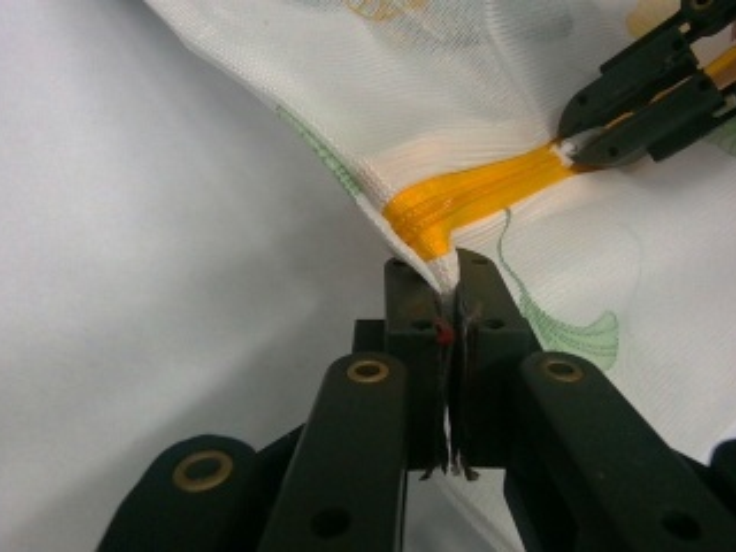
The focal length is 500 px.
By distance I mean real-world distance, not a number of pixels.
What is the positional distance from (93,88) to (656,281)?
180mm

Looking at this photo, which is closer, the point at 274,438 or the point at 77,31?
the point at 274,438

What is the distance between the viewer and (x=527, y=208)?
15.7 cm

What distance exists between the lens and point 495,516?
101 millimetres

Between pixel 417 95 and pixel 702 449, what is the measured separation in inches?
5.22

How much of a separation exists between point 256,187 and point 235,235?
15mm

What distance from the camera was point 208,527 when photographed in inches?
1.99

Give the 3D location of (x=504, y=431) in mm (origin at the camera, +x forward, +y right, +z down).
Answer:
(77, 21, 24)

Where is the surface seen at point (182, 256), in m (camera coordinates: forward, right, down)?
(0.131, -0.048, -0.005)

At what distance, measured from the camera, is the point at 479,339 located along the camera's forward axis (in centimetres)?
7.6

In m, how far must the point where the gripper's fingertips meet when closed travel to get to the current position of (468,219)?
0.037

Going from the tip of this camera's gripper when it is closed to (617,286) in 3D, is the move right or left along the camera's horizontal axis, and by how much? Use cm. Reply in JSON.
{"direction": "right", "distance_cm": 6.2}

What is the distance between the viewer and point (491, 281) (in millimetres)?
94

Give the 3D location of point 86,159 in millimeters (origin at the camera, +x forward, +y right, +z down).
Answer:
(137, -76, -31)

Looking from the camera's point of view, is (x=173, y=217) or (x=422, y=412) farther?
(x=173, y=217)

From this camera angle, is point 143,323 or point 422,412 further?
point 143,323

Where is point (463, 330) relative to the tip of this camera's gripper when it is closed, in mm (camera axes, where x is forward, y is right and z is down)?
(-33, 1, 1)

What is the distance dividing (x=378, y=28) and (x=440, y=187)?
7.2cm

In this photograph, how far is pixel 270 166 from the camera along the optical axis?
137mm

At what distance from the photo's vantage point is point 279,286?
13.3 centimetres

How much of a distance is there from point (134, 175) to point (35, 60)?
48mm

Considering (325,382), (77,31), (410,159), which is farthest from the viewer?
(77,31)

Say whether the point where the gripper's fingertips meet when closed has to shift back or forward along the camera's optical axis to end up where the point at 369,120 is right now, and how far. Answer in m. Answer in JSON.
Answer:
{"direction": "forward", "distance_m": 0.023}

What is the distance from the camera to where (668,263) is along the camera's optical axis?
0.523 feet

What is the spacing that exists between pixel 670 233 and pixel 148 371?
165mm

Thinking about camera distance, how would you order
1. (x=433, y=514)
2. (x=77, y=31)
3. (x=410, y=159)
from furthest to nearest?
(x=77, y=31) → (x=410, y=159) → (x=433, y=514)

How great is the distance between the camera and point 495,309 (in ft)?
0.272
